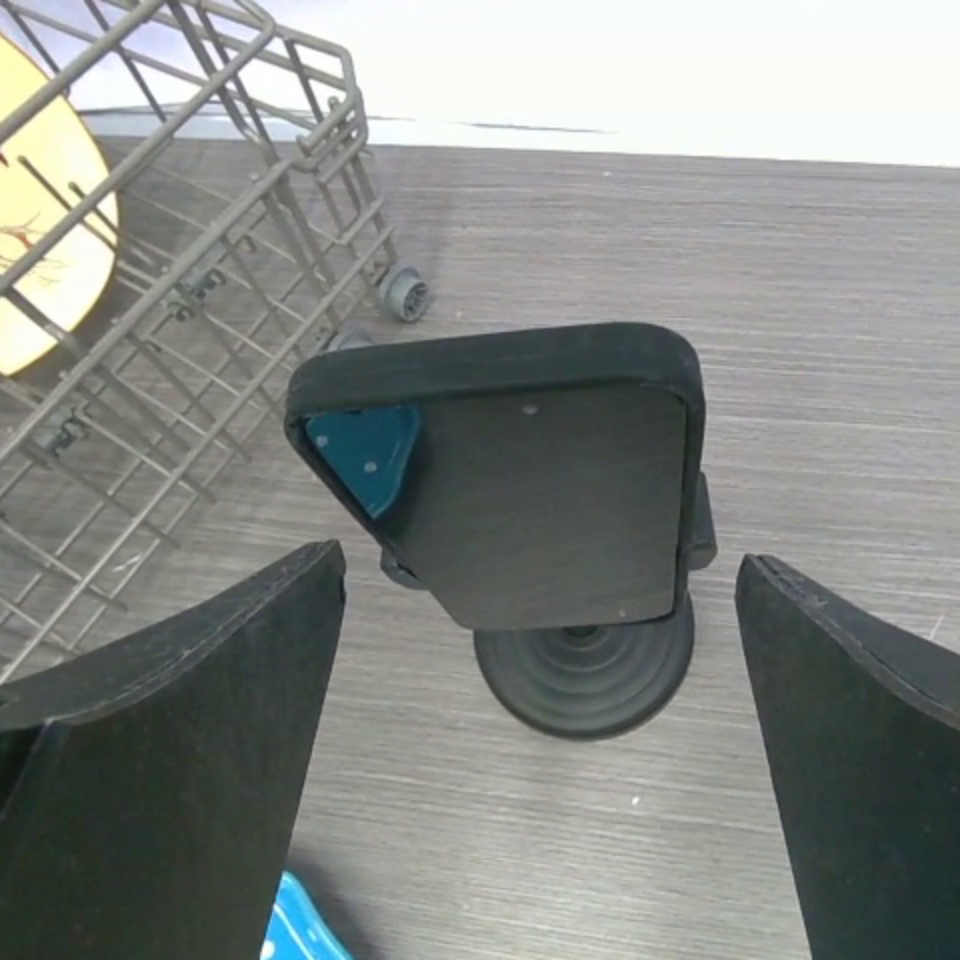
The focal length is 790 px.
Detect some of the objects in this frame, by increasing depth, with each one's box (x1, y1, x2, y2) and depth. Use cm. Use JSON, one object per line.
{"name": "blue plastic object", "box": [304, 404, 422, 518], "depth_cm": 14.7}
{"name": "black phone holder", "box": [286, 324, 716, 740], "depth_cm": 37.6}

